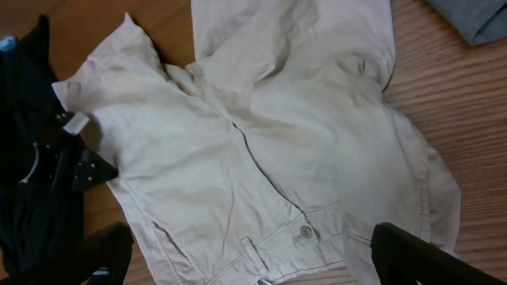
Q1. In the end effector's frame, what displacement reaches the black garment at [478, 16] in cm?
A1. 20 right, 8 up, 18 forward

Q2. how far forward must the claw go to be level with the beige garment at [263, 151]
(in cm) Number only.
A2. 23

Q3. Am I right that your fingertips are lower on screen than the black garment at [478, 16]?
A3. yes

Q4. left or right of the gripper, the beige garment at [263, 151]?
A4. right

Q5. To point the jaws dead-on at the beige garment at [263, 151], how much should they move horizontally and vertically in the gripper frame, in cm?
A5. 1 right, 8 down

